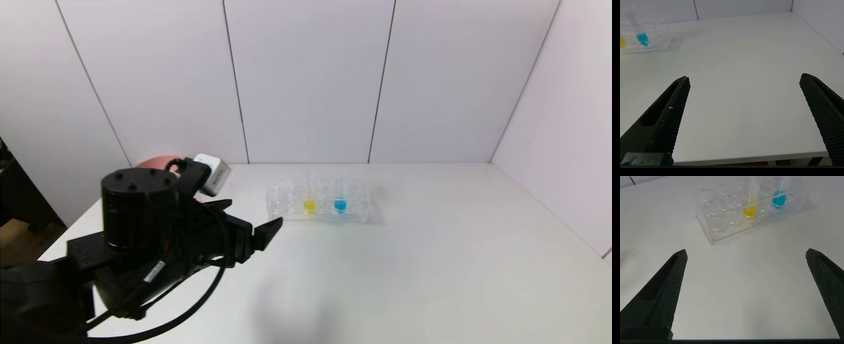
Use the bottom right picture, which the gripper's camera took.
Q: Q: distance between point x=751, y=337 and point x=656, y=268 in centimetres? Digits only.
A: 21.1
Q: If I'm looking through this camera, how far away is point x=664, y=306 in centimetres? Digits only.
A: 7.8
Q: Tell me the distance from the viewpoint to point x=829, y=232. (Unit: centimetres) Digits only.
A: 34.2
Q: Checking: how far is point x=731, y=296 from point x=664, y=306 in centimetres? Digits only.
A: 19.8
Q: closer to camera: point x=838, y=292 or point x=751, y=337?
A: point x=838, y=292
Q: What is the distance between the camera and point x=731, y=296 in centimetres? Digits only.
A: 26.9
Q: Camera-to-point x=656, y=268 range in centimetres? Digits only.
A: 29.0
